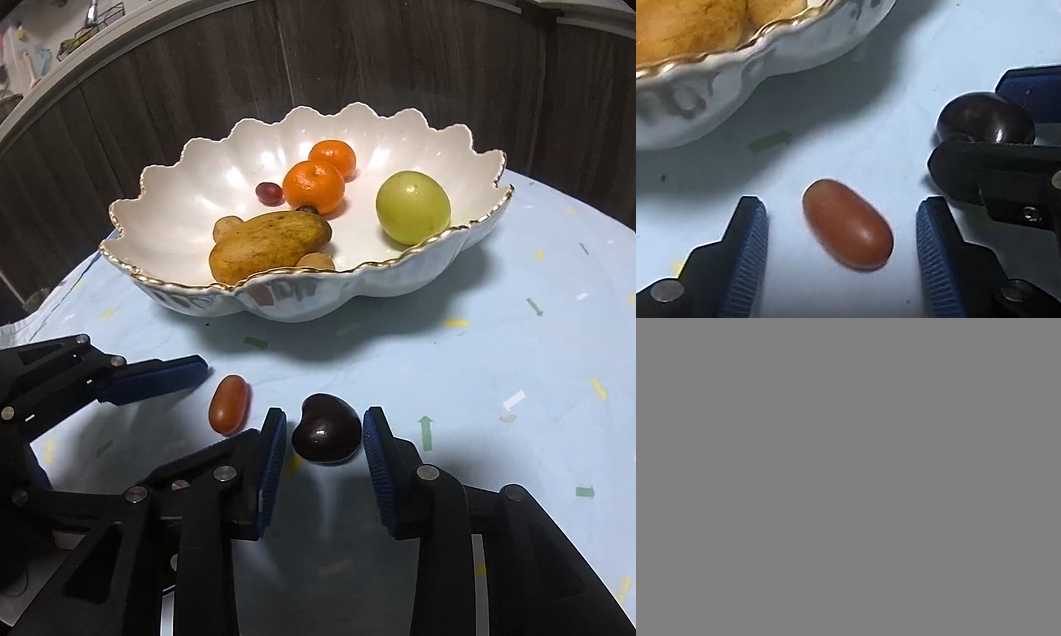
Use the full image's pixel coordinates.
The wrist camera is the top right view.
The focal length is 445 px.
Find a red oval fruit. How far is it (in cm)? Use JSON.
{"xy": [847, 233], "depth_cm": 11.3}
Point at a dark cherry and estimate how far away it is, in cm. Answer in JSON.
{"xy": [983, 119], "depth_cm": 12.3}
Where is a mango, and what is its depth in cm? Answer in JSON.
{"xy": [683, 17], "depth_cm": 12.9}
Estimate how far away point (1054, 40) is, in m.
0.167
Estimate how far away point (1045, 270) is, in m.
0.112
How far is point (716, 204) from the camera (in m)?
0.132
